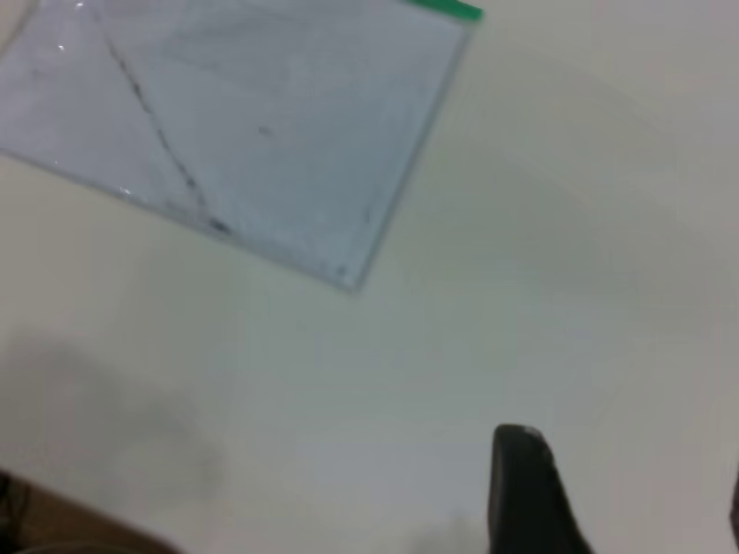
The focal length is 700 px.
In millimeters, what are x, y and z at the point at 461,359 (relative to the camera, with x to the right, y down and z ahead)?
(62, 49, 445)

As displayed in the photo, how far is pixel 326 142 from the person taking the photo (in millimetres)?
494

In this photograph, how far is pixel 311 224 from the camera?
47.5 centimetres

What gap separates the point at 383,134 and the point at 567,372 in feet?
0.669

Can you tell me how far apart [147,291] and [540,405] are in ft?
0.861

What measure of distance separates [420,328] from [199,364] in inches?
5.63

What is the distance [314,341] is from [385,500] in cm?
10.7

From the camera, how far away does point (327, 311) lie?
456 millimetres

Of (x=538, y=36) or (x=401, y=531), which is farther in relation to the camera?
(x=538, y=36)

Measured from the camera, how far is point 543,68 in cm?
51.0

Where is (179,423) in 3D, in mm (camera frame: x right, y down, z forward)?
(-113, 87, 436)

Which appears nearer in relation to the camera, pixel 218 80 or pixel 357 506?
pixel 357 506

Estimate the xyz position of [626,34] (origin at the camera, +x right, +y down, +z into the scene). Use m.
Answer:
(0.192, -0.182, 0.518)

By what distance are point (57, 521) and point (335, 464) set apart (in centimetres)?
16.9

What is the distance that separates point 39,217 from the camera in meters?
0.480

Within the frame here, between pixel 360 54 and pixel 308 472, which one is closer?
pixel 308 472

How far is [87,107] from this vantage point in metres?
0.505

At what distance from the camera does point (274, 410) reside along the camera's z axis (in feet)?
1.433

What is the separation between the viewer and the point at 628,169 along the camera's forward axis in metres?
0.484

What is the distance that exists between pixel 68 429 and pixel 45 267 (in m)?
0.110

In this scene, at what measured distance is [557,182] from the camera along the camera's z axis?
482 mm
